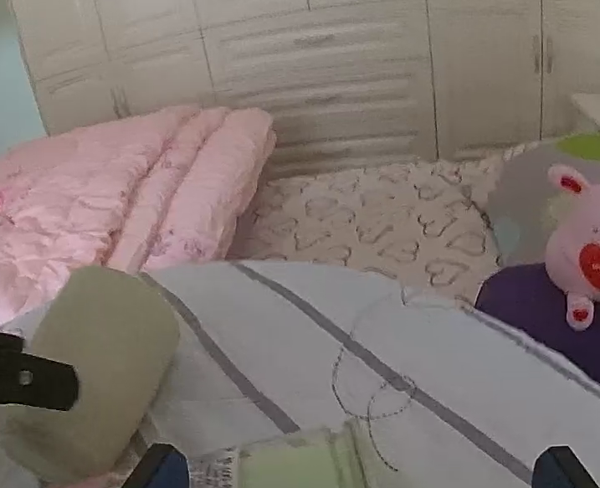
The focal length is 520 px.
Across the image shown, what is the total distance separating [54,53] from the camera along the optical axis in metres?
1.880

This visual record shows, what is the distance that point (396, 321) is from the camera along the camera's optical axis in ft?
0.978

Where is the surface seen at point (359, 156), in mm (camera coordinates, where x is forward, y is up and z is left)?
(1935, 335, -219)

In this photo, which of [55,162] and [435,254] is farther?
[55,162]

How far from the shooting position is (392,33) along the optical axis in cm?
168.7

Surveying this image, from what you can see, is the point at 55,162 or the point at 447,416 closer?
the point at 447,416

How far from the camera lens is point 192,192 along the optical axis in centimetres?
110.3

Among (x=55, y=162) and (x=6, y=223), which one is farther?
(x=55, y=162)

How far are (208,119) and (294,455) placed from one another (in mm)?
1384

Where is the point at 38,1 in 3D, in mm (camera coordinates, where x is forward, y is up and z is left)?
(1760, 1023, 1082)

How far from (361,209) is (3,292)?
0.868 meters

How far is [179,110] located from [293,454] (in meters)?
1.454

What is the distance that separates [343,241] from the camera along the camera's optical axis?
120.1 cm

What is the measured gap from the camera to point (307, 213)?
134.8cm

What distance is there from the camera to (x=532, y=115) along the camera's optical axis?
1734mm

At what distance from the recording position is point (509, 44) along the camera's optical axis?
5.325ft

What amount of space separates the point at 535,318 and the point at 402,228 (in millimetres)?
721
